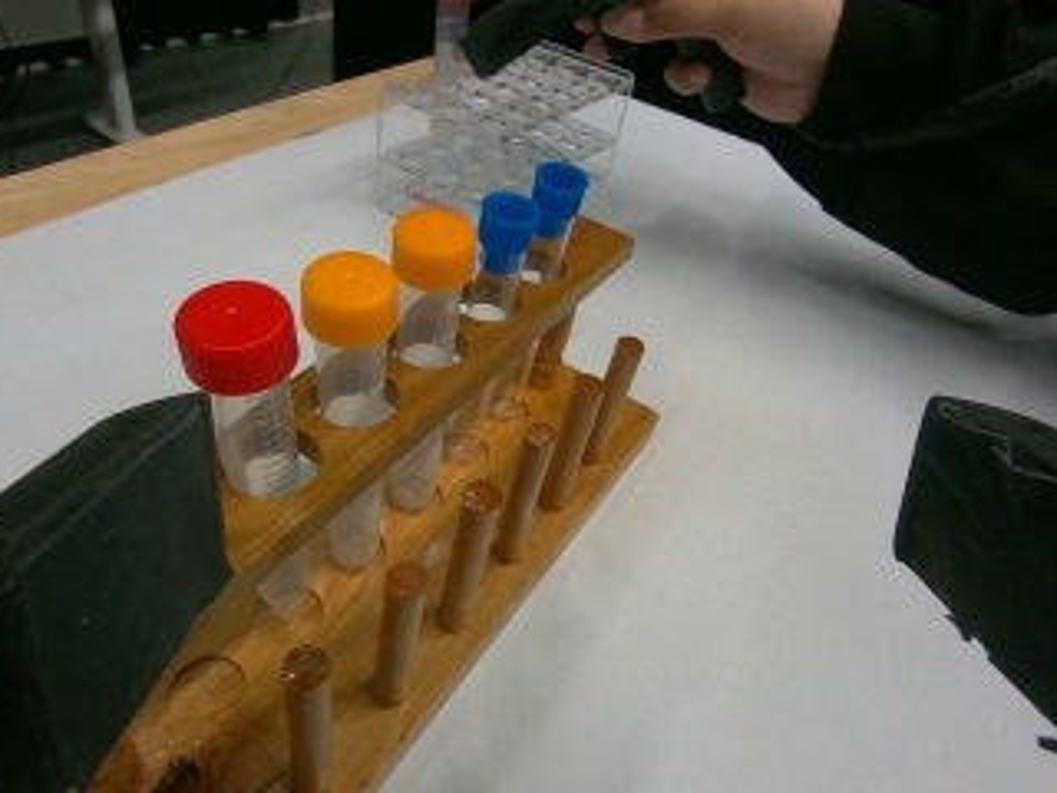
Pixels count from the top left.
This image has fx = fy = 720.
Tell me how wide the red cap is.
2.0 centimetres.
